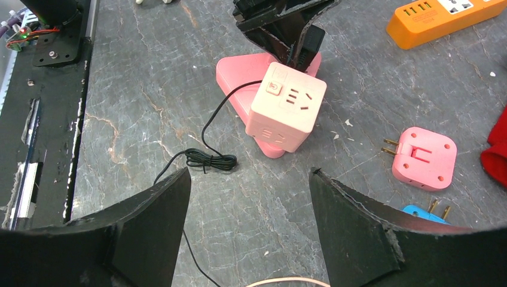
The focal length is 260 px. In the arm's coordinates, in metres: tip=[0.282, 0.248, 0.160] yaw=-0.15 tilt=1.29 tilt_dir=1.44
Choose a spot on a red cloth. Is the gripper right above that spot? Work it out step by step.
Red cloth: at (493, 155)
Spot straight below the gripper: (257, 212)
Gap right in the image ≈ 0.258 m
Gap up in the image ≈ 0.056 m
Image right, in the arm's axes = (cos(yaw), sin(yaw)) = (cos(-0.15), sin(-0.15)) = (0.989, -0.149)
Image up, in the arm's axes = (-sin(yaw), cos(yaw)) = (0.149, 0.989)
Move = gap right × image right + gap up × image up = 0.258 × (0.989, -0.149) + 0.056 × (0.149, 0.989) = (0.264, 0.017) m
Goal = tip + move = (0.282, 0.248) + (0.264, 0.017) = (0.546, 0.265) m
Distance to move = √(0.264² + 0.017²) = 0.265 m
Lined up (within 0.02 m)? 0.265 ≥ 0.02, so no
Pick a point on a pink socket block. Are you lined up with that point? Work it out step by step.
Pink socket block: at (427, 149)
Spot straight below the gripper: (257, 212)
Gap right in the image ≈ 0.191 m
Gap up in the image ≈ 0.064 m
Image right, in the arm's axes = (cos(yaw), sin(yaw)) = (cos(-0.15), sin(-0.15)) = (0.989, -0.149)
Image up, in the arm's axes = (-sin(yaw), cos(yaw)) = (0.149, 0.989)
Move = gap right × image right + gap up × image up = 0.191 × (0.989, -0.149) + 0.064 × (0.149, 0.989) = (0.198, 0.035) m
Goal = tip + move = (0.282, 0.248) + (0.198, 0.035) = (0.480, 0.283) m
Distance to move = √(0.198² + 0.035²) = 0.201 m
Lined up (within 0.02 m)? 0.201 ≥ 0.02, so no
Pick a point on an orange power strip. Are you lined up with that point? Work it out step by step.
Orange power strip: at (425, 20)
Spot straight below the gripper: (257, 212)
Gap right in the image ≈ 0.223 m
Gap up in the image ≈ 0.239 m
Image right, in the arm's axes = (cos(yaw), sin(yaw)) = (cos(-0.15), sin(-0.15)) = (0.989, -0.149)
Image up, in the arm's axes = (-sin(yaw), cos(yaw)) = (0.149, 0.989)
Move = gap right × image right + gap up × image up = 0.223 × (0.989, -0.149) + 0.239 × (0.149, 0.989) = (0.256, 0.203) m
Goal = tip + move = (0.282, 0.248) + (0.256, 0.203) = (0.538, 0.451) m
Distance to move = √(0.256² + 0.203²) = 0.327 m
Lined up (within 0.02 m)? 0.327 ≥ 0.02, so no
